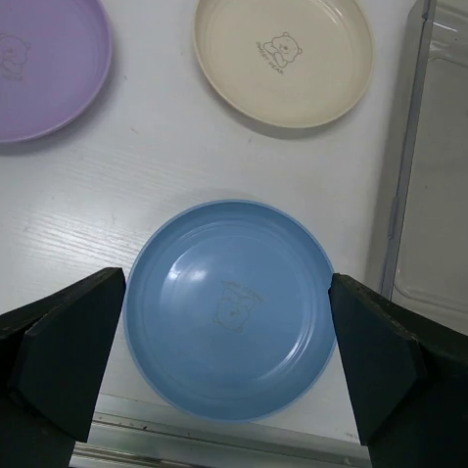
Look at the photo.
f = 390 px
Find the left/right offset of the lilac plate at (17, 66) relative to the tips of the gripper. Tell me briefly. -> 20.8 centimetres to the left.
The gripper must shift which way to line up with the cream plate at (289, 61), left or right? Tell me briefly. -> My answer: right.
Please say distance from gripper finger tip until the blue plate at (227, 313). Tell me briefly. -> approx 22.1 centimetres
Compute the distance along the gripper's forward axis from the finger tips to the lilac plate at (17, 66). Tell me briefly. -> 27.1 centimetres in the pointing direction.
